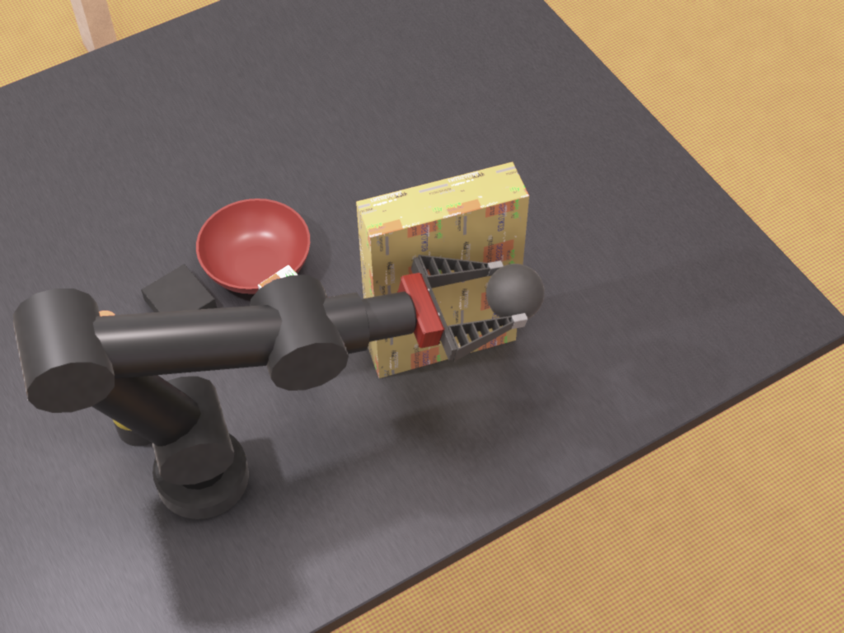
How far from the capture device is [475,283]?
159.6 centimetres

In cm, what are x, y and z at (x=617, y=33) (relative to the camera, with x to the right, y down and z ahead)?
(49.2, -71.1, 332.2)

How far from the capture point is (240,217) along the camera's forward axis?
1.82m

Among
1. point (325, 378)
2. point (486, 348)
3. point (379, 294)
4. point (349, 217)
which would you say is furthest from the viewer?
point (349, 217)

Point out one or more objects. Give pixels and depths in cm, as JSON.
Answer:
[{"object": "bowl", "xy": [251, 243], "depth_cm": 182.0}, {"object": "box", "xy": [443, 230], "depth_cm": 149.0}]

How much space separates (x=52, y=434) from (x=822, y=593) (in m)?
1.51

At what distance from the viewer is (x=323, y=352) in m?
1.39

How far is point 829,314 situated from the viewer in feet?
5.75

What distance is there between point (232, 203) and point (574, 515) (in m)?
1.09

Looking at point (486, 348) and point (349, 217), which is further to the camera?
point (349, 217)

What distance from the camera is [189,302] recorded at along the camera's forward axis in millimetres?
1738

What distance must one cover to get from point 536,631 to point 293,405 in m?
0.96

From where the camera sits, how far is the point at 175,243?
182.7 centimetres

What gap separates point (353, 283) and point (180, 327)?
468mm

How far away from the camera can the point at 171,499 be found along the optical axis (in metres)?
1.57

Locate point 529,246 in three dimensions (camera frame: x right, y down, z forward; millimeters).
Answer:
(148, -96, 1819)

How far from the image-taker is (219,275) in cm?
177.5

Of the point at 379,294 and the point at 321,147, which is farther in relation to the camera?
the point at 321,147
